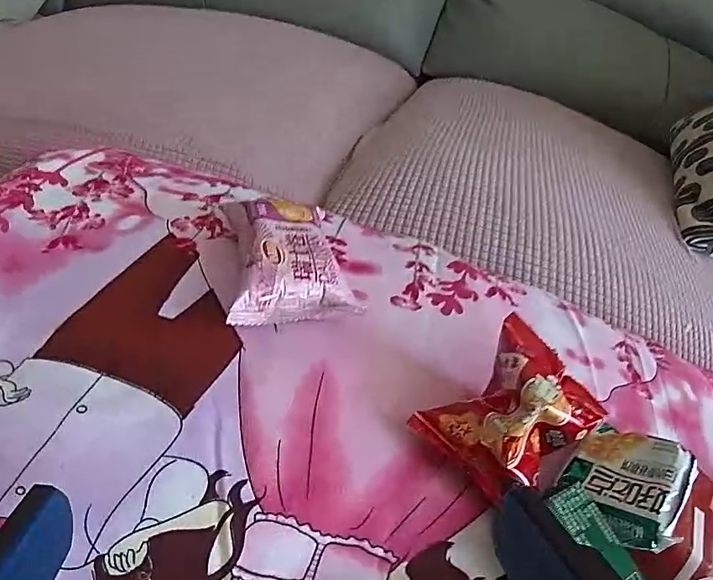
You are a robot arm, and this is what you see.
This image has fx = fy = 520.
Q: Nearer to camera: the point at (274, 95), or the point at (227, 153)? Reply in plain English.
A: In the depth comparison of the point at (274, 95) and the point at (227, 153), the closer one is the point at (227, 153).
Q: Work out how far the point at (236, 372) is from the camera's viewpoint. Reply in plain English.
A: The photo places the point at (236, 372) at a depth of 224 mm.
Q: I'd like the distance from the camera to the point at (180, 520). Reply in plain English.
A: The z-distance from the camera to the point at (180, 520) is 169 mm.
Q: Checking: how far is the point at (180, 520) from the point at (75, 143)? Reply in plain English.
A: From the point at (180, 520) to the point at (75, 143) it is 382 mm.
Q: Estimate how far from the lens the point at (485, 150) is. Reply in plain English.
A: The distance between the camera and the point at (485, 150) comes out to 509 mm.
